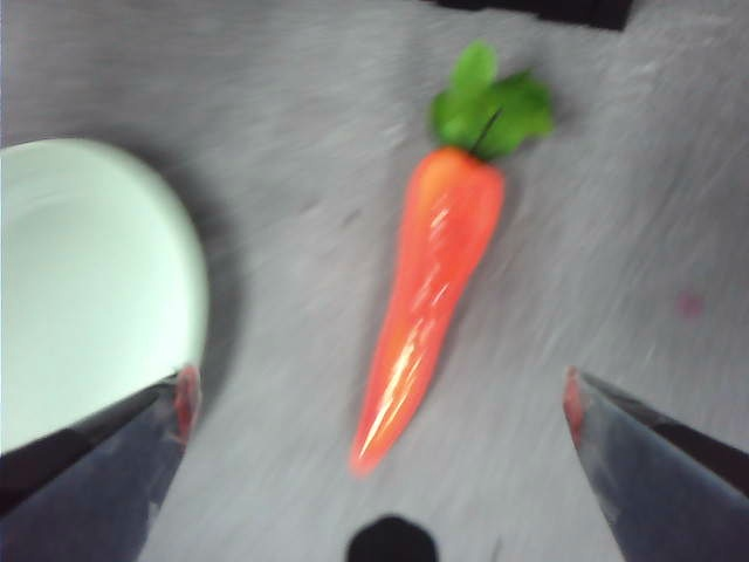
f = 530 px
Say whether the arm needs to shift left or right to align with the carrot at (427, 282).
[A] right
[B] left
[A] right
What is the current distance between the fingertips and the green plate at (82, 282)?
[A] 8.8 inches
[B] 18.1 inches
[C] 37.1 inches
[D] 76.2 inches
[A] 8.8 inches
how far ahead of the gripper tips is the carrot at (427, 282) along its axis
[A] 5.8 inches
[B] 2.4 inches
[C] 3.7 inches
[D] 1.5 inches
[C] 3.7 inches
